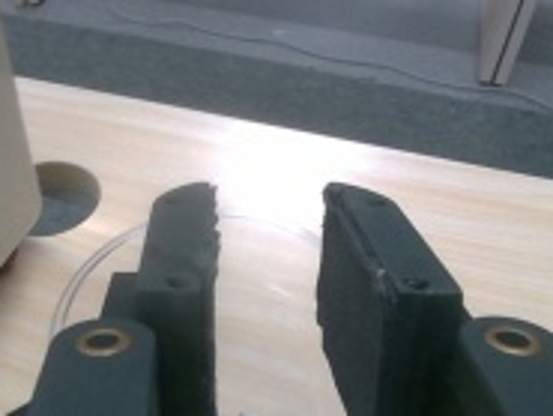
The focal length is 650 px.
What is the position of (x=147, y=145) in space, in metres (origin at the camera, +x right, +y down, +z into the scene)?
(-0.065, -0.032, 0.322)

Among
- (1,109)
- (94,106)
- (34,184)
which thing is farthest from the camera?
(94,106)

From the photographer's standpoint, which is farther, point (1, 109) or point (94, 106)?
point (94, 106)

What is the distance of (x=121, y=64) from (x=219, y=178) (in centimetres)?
127.9

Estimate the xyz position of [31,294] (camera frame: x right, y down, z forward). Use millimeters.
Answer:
(-98, 35, 251)

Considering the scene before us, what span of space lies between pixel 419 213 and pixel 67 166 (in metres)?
0.167

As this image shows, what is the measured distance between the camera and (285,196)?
0.304 metres

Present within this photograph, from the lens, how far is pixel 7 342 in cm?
23.5

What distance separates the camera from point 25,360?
0.230 meters

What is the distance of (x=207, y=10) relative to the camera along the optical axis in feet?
5.586

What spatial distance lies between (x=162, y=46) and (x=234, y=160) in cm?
132.4

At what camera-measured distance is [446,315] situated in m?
0.077

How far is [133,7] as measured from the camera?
66.48 inches

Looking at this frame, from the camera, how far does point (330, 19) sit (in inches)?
67.10

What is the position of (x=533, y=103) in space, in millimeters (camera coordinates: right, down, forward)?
(561, -232, 1492)

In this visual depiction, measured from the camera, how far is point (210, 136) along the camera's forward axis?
0.331 metres

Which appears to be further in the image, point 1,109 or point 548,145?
point 548,145

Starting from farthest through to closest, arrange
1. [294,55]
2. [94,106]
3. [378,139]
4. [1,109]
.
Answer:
1. [294,55]
2. [378,139]
3. [94,106]
4. [1,109]

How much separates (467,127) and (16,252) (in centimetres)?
127.8

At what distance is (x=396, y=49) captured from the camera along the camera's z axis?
1.621 meters

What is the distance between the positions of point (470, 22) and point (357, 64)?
0.387 metres
